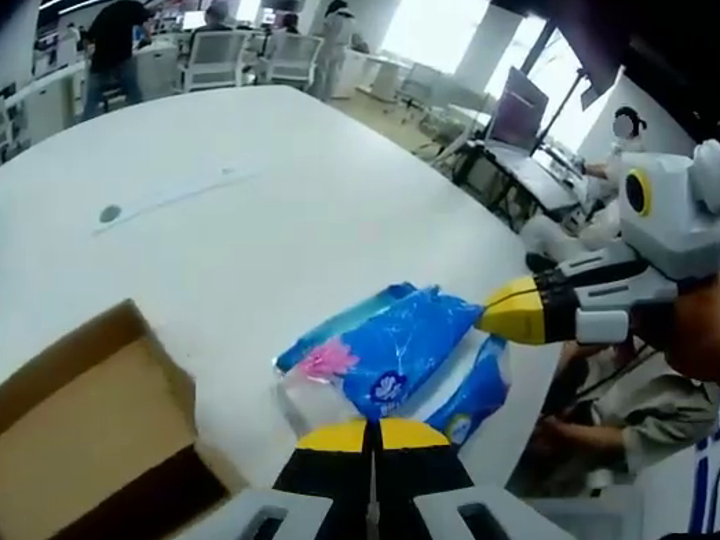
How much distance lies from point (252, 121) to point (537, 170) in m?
0.843

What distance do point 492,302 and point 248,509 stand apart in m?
0.172

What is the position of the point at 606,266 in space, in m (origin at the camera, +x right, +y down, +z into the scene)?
(0.159, -0.005, 0.138)

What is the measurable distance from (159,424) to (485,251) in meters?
0.541

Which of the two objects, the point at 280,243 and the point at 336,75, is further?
the point at 336,75

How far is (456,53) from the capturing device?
3.350 meters

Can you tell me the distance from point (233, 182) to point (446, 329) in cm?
41.8

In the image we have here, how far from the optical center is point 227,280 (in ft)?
0.999

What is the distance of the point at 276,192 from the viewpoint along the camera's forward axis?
44.1 centimetres

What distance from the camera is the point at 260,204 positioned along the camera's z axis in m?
0.409

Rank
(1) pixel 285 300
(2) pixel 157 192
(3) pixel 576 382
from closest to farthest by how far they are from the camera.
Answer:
(1) pixel 285 300, (2) pixel 157 192, (3) pixel 576 382

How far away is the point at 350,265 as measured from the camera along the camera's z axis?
14.85 inches

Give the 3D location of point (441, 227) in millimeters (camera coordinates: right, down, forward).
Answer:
(147, -78, 512)

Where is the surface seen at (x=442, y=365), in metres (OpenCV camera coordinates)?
(0.042, 0.049, 0.139)

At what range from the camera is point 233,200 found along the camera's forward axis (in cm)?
39.9

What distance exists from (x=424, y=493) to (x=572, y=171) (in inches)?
68.77

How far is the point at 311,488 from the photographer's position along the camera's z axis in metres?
0.058

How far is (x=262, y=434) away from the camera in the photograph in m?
0.209

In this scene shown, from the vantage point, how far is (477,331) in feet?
0.538

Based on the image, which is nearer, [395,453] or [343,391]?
[395,453]

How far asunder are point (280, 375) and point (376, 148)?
0.606 m

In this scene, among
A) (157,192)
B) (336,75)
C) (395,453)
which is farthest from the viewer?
(336,75)

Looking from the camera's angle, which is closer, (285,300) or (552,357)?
(285,300)
